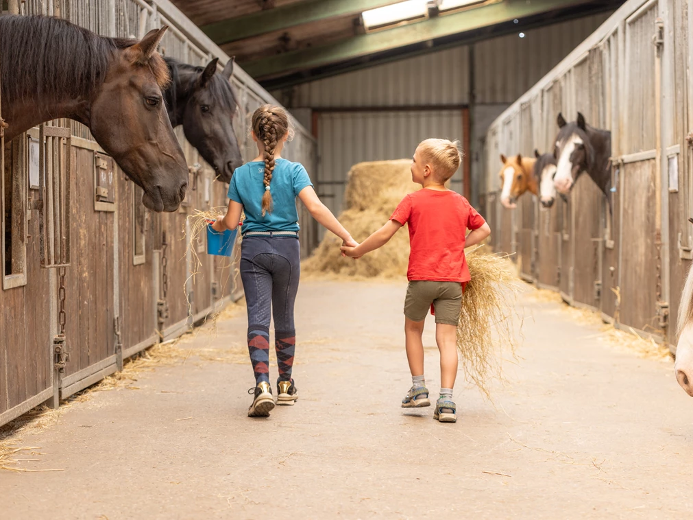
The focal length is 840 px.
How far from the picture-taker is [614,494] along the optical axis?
8.53 feet

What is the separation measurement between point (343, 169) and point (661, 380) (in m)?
16.7

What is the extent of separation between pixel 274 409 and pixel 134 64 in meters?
1.67

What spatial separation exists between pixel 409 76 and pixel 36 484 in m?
18.7

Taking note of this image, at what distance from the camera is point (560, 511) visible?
2432 millimetres

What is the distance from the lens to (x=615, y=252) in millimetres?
7185

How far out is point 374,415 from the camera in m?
3.80

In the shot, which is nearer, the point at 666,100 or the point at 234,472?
the point at 234,472

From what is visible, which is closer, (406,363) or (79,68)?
(79,68)

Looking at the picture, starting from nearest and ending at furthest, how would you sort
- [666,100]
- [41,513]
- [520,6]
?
[41,513] < [666,100] < [520,6]

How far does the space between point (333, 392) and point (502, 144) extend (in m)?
11.4

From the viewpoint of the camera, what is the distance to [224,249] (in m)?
4.07

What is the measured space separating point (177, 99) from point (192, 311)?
7.20 ft

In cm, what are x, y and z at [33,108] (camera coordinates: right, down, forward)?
(-124, -60, 338)

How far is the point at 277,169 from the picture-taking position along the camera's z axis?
385cm

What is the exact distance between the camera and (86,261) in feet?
14.4

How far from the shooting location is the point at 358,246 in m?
3.66

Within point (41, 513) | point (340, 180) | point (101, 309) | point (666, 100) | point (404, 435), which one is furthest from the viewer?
point (340, 180)

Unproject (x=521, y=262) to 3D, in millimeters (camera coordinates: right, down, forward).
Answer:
(2679, 37, 12811)

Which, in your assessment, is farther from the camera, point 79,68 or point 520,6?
point 520,6

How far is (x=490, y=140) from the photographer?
1723 cm

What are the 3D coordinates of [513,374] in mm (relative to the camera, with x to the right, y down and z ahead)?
(983, 671, 4932)

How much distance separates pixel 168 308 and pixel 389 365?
6.08 feet
